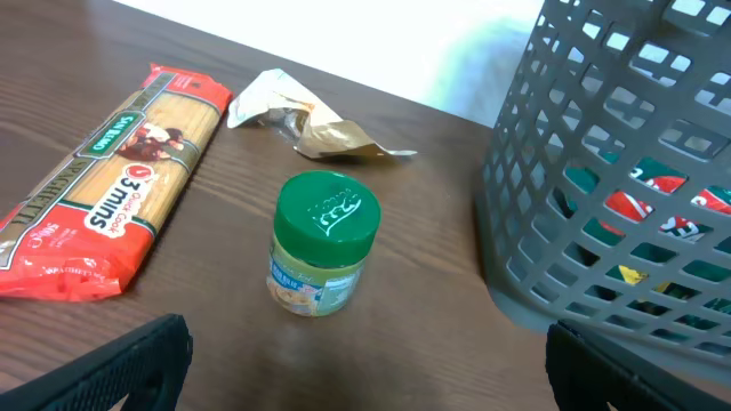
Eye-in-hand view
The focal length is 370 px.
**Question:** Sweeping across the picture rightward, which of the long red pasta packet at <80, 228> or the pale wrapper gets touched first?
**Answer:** The long red pasta packet

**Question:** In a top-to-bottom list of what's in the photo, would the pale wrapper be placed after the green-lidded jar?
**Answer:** No

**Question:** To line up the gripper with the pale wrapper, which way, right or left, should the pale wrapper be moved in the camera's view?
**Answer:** Right

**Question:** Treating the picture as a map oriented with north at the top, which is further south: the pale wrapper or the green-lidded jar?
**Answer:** The green-lidded jar

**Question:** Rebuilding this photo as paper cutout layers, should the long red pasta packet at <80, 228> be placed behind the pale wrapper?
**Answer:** No

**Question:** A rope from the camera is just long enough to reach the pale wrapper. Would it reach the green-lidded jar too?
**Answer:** Yes

